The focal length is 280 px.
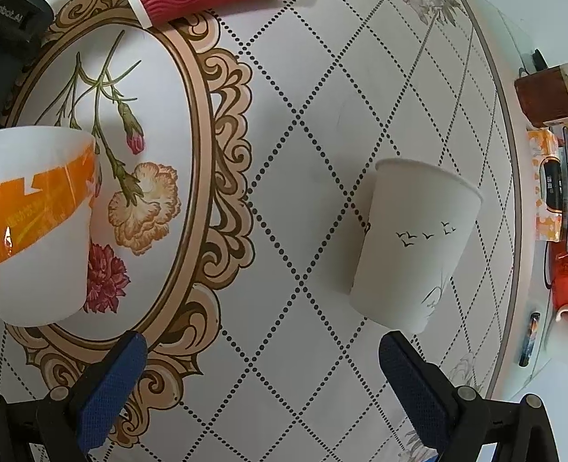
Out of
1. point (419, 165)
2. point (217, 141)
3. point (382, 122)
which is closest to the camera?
point (419, 165)

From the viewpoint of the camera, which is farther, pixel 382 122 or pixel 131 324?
pixel 382 122

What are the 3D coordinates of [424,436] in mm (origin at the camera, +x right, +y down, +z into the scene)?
(45, 61, 60)

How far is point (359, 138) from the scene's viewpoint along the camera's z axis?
6.58 inches

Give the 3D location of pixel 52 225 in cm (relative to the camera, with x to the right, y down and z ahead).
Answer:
(-9.5, -0.4, 8.6)

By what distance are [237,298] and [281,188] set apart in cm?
6.6

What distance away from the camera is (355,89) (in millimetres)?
166

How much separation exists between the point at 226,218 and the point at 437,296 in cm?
11.9

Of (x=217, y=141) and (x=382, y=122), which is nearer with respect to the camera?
(x=217, y=141)

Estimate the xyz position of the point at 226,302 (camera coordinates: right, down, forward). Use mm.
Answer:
(-32, 39, 149)

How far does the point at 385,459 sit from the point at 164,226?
27.8cm

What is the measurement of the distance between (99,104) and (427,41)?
0.878 feet

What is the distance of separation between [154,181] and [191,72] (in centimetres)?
6.9

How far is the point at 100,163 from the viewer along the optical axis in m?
0.127

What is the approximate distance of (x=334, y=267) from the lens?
16.4cm

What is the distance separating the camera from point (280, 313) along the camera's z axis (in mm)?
157

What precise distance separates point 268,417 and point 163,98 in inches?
8.28

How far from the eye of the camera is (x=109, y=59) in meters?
0.125

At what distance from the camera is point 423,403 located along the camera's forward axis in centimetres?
6.4

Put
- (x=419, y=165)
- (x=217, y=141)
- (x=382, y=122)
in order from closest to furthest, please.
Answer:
(x=419, y=165), (x=217, y=141), (x=382, y=122)

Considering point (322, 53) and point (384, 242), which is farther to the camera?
point (322, 53)

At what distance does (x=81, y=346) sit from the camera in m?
0.126

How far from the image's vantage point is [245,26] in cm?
14.6
